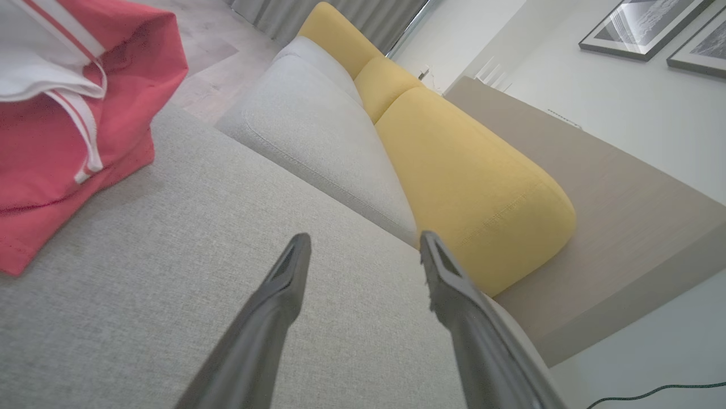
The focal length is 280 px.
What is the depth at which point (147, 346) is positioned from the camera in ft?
0.52

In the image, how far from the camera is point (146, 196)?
0.23 m

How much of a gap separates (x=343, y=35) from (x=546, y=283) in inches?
100.92

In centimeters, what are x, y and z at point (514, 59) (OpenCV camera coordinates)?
(97.5, -101.2, 174.9)

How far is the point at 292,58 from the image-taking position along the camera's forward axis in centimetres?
125.7

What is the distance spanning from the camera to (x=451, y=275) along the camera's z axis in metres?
0.08

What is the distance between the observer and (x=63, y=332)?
13.9 centimetres

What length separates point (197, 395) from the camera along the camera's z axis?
0.05 m

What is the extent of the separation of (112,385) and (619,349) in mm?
1145

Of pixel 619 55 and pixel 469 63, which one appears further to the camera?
pixel 469 63

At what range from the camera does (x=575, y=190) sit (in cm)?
87.3

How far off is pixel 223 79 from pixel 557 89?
1.79m

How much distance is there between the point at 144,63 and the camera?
0.22 meters

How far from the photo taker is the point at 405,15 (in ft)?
10.49

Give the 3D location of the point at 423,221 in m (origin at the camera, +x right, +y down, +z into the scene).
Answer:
(0.189, 0.013, 0.865)

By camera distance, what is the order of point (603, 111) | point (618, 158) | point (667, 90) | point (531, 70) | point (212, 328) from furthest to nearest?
point (531, 70)
point (603, 111)
point (667, 90)
point (618, 158)
point (212, 328)

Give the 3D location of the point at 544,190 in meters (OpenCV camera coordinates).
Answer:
(0.452, -0.066, 0.682)

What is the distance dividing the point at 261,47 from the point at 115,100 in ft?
9.50

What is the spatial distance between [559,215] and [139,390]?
2.804 ft

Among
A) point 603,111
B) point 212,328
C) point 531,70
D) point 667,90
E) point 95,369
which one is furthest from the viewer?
point 531,70

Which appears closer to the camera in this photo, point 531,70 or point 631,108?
point 631,108

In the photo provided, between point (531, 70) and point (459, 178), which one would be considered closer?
point (459, 178)

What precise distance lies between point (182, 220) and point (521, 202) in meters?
0.71
